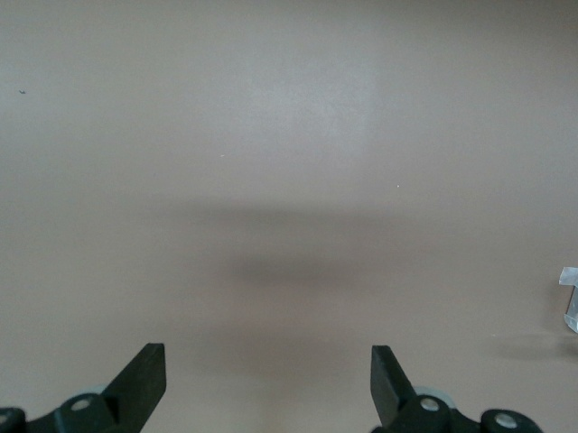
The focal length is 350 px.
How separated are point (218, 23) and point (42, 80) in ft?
0.911

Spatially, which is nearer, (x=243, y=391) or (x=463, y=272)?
(x=463, y=272)

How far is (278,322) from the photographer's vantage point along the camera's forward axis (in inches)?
23.19

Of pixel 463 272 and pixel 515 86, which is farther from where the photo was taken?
pixel 463 272

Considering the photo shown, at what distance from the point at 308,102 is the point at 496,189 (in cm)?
32.0

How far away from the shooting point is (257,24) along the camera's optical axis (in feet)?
1.635

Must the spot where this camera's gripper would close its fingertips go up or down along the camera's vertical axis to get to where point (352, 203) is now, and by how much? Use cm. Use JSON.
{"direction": "up", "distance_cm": 8.9}

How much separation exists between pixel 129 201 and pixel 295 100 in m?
0.304

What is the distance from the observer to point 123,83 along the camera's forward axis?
0.518m

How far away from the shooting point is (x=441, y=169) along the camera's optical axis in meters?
0.535

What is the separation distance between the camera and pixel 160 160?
540mm

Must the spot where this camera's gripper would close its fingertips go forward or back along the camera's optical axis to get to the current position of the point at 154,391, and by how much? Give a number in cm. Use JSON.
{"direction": "back", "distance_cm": 2.4}

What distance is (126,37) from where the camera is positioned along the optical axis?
0.505 metres

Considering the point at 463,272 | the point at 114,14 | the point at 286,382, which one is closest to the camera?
the point at 114,14

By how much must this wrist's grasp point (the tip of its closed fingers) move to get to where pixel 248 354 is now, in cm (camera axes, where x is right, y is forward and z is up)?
(-6.4, 43.8, -17.0)

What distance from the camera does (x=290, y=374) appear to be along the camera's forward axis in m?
0.608

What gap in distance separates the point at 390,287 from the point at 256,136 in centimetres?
32.3

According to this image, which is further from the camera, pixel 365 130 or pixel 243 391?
pixel 243 391

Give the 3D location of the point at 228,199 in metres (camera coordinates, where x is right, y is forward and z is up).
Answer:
(-0.099, 0.550, 0.032)

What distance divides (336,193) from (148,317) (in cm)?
37.7

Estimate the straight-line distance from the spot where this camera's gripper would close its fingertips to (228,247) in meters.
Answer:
0.411

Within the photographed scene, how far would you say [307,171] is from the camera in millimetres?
539

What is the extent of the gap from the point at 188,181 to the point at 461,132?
42.3 cm

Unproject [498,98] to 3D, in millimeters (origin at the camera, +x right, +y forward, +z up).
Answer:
(305, 513, 180)

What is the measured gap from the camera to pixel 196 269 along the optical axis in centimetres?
57.3

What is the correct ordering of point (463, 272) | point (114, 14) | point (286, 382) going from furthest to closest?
1. point (286, 382)
2. point (463, 272)
3. point (114, 14)

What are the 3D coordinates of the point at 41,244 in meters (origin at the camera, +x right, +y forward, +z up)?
(-0.410, 0.570, -0.040)
